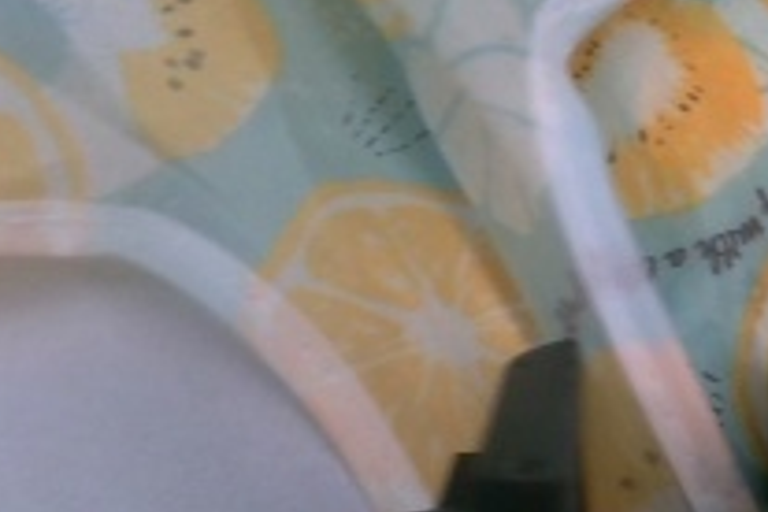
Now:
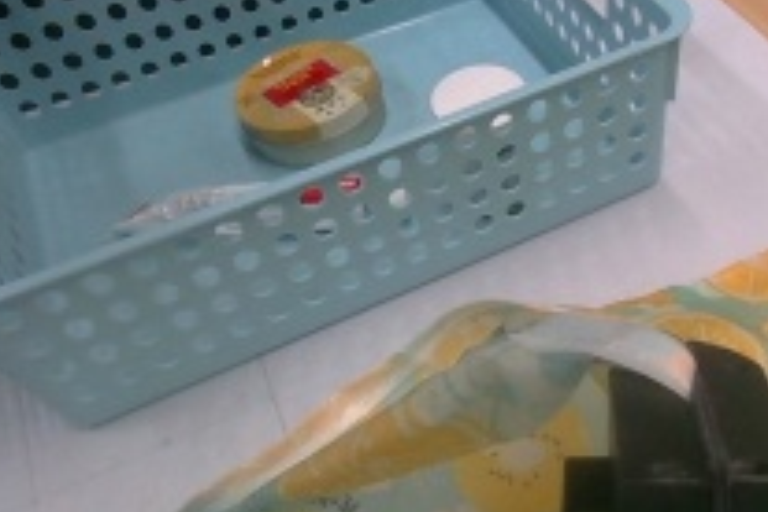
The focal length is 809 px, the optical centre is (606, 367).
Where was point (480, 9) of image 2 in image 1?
out of view
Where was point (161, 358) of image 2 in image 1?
out of view
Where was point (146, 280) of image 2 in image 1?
out of view
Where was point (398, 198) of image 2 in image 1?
out of view
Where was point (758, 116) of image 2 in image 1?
out of view
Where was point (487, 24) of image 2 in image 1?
out of view
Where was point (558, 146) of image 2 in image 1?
out of view
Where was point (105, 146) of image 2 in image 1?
out of view
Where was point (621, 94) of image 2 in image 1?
out of view
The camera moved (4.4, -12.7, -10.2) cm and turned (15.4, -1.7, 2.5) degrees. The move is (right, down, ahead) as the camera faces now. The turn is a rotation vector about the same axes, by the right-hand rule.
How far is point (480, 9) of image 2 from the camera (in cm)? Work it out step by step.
Same point in image 1: out of view, so can't triangulate
Depth: about 46.7 cm
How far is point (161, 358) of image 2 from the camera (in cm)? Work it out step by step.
Same point in image 1: out of view, so can't triangulate
Depth: about 30.5 cm
